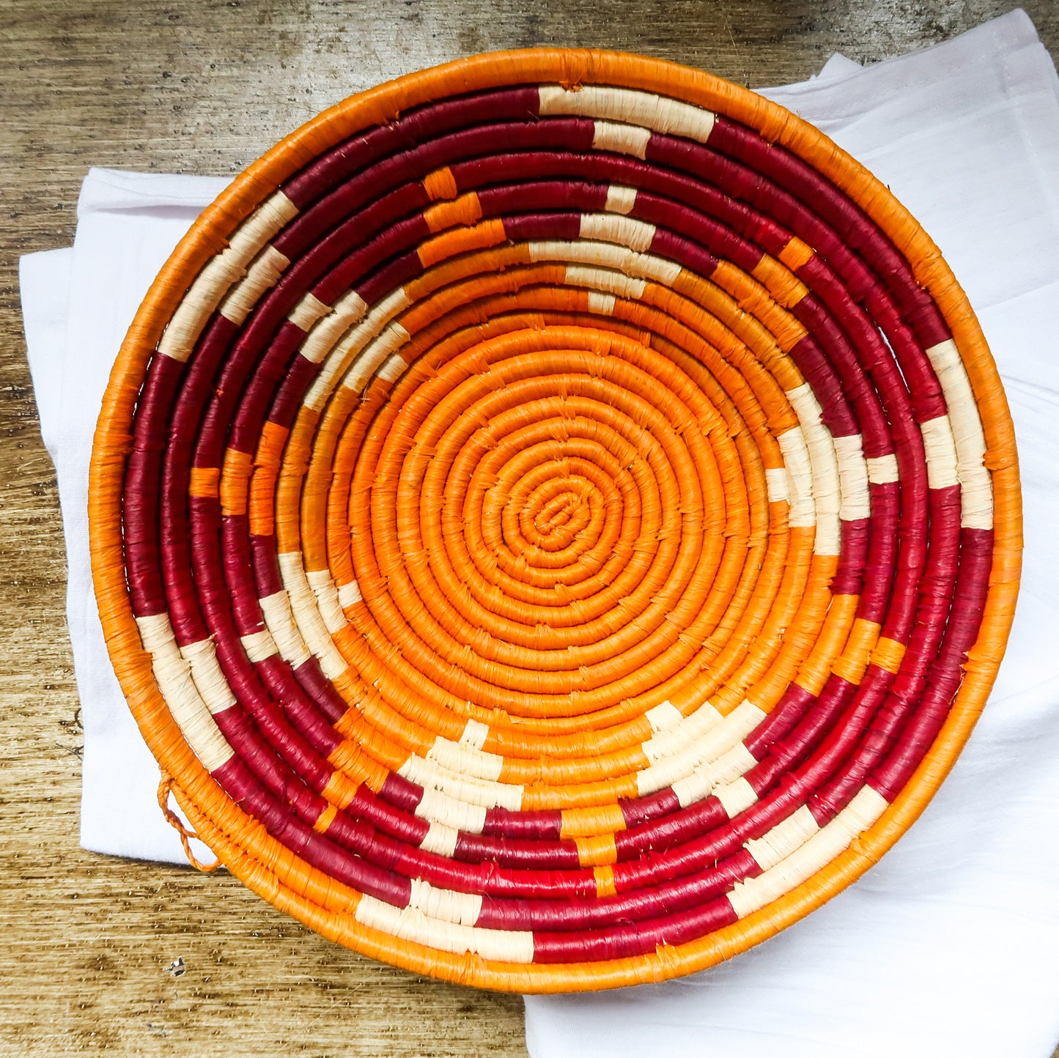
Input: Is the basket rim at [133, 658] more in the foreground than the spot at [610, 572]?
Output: yep
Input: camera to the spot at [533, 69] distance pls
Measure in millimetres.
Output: Looks like 255 mm.
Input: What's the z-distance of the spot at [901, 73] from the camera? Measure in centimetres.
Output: It's 32.3 cm away.
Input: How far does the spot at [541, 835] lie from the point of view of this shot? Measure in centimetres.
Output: Its depth is about 29.1 cm.
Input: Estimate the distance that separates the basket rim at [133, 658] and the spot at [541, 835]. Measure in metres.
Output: Looks like 0.138 m.
